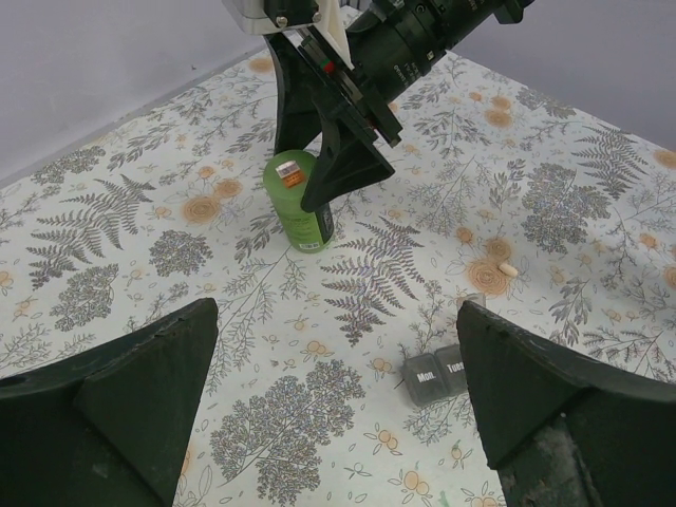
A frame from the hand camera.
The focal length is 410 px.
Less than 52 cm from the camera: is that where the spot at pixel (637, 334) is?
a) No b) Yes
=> b
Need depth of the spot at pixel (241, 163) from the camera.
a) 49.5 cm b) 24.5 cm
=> a
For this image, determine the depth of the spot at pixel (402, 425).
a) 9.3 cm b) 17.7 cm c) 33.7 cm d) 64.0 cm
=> c
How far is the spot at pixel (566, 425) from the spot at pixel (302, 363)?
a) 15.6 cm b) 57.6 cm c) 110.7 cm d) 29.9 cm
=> d
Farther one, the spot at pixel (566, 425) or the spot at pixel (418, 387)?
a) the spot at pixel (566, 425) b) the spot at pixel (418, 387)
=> b
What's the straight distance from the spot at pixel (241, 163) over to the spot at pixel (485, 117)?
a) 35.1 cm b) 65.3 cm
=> a
